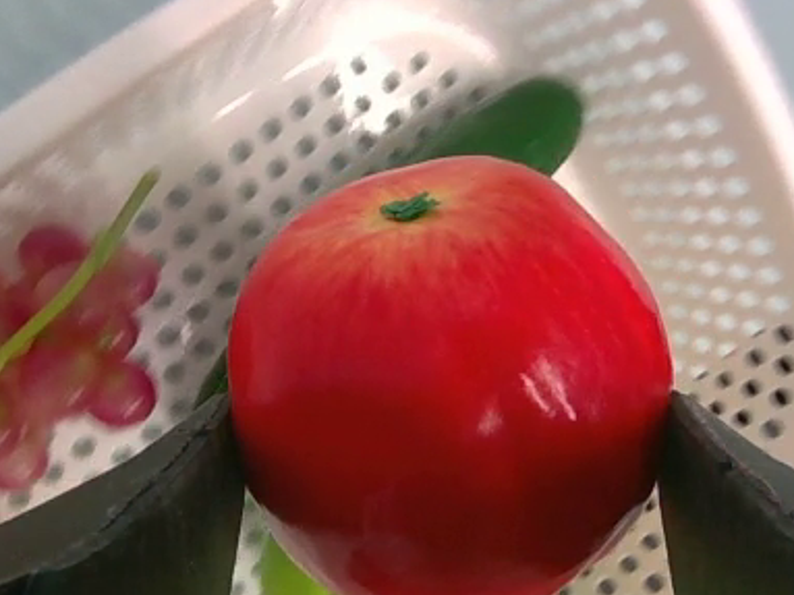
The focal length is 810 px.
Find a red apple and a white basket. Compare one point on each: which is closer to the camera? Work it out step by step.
Red apple: at (448, 384), depth ≈ 11.6 cm
White basket: at (792, 231), depth ≈ 25.2 cm
Compare the depths: 11.6 < 25.2
Closer to the camera: red apple
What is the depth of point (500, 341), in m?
0.117
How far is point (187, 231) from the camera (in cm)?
25.0
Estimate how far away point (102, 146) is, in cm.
21.8
